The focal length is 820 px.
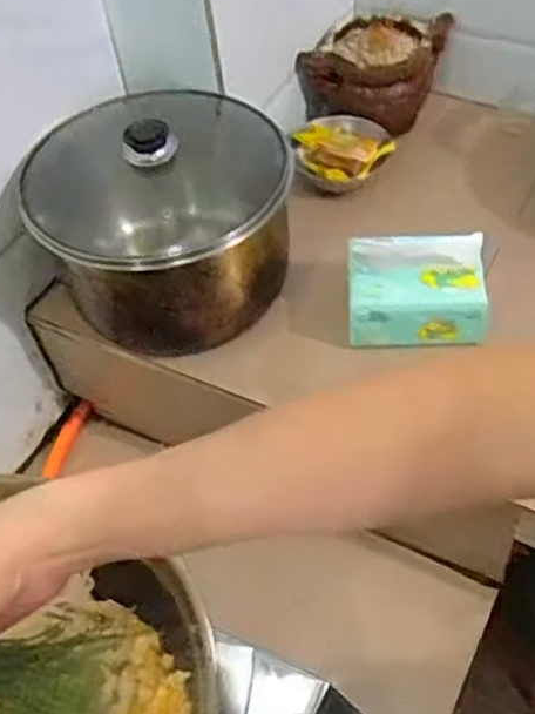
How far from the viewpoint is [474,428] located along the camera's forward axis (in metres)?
0.332

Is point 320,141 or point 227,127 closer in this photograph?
point 227,127

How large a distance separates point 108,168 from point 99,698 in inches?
18.88

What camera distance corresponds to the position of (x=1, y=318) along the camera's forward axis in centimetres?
78.2

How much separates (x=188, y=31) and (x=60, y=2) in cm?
11.3

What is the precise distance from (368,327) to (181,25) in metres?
0.318

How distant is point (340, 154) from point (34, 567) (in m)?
0.592

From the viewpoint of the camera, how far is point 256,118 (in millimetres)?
755

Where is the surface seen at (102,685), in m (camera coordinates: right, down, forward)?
(-0.114, 0.228, 0.568)

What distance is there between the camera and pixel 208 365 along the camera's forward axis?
0.745 m

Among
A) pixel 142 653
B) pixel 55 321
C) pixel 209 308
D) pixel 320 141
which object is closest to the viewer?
pixel 142 653

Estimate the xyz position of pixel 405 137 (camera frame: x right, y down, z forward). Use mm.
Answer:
(150, -237, 886)

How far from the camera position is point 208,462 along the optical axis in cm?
37.6

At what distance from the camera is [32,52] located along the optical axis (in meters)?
0.694

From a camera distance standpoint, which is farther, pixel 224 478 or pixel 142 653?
pixel 142 653

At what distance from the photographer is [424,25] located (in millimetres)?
909

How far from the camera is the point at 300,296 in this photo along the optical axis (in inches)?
32.28

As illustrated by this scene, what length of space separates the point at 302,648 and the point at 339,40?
0.646m

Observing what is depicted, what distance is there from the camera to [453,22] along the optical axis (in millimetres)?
908

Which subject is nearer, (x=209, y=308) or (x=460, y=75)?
(x=209, y=308)

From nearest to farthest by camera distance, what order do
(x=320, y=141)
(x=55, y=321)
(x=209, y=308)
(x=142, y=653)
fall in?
(x=142, y=653), (x=209, y=308), (x=55, y=321), (x=320, y=141)

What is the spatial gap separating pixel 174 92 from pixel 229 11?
0.092 meters

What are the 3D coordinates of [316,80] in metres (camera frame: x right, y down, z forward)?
(0.053, -0.297, 0.884)
